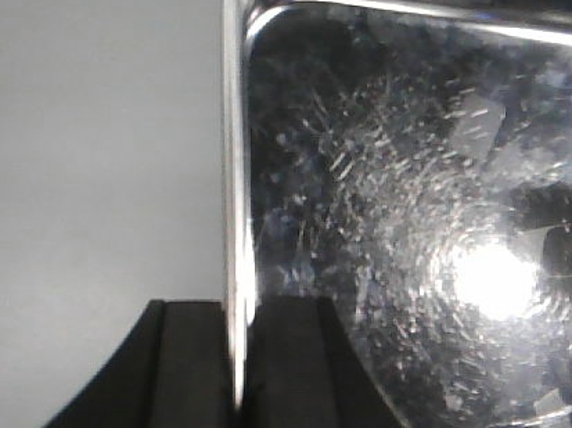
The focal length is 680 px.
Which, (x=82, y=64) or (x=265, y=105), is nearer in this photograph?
(x=265, y=105)

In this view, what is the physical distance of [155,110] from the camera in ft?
5.069

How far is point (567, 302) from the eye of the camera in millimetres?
194

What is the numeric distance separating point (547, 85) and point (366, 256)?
0.084 m

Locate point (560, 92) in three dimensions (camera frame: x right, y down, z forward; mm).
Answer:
(82, -37, 213)

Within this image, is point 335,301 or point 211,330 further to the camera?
point 335,301

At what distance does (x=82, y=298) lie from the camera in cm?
129.0

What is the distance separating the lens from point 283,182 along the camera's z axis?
0.169m

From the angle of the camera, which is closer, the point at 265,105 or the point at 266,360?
the point at 266,360

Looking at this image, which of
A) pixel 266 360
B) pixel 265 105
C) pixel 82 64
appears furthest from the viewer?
pixel 82 64

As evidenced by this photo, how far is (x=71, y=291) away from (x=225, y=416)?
1256mm

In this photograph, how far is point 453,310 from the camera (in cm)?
18.1

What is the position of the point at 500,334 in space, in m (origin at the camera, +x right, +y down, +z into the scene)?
(0.053, 0.030, 0.184)

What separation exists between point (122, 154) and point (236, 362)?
139.4 centimetres

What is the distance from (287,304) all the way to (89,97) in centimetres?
142.1

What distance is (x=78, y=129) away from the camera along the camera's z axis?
139.9 centimetres

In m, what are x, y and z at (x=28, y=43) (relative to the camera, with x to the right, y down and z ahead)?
(-0.570, -0.376, 1.460)

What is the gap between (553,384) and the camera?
187 millimetres

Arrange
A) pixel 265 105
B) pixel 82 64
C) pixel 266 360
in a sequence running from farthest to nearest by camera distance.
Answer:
pixel 82 64
pixel 265 105
pixel 266 360

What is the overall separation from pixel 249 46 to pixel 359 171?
1.67 inches

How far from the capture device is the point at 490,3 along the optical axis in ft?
0.687

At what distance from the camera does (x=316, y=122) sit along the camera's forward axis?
17.4 cm

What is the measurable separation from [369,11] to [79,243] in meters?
1.210
